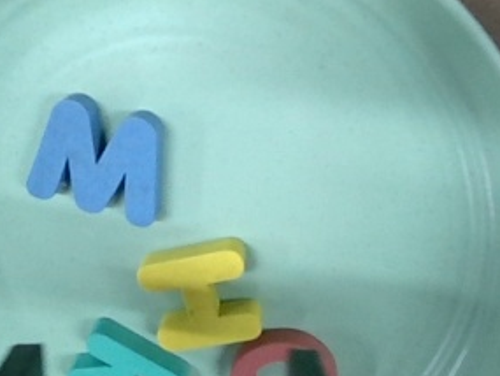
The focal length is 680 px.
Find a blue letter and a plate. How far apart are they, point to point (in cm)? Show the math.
Blue letter: pixel (74, 159), depth ≈ 19.2 cm
Plate: pixel (351, 129), depth ≈ 18.5 cm
Gap in the image plane ≈ 7.7 cm
Depth gap = 19.2 − 18.5 = 0.7 cm
Distance = √(gap in the image plane² + depth gap²) = √(7.7² + 0.7²) = 7.7 cm
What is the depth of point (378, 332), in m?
0.202
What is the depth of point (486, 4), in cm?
17.6
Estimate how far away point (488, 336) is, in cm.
18.2
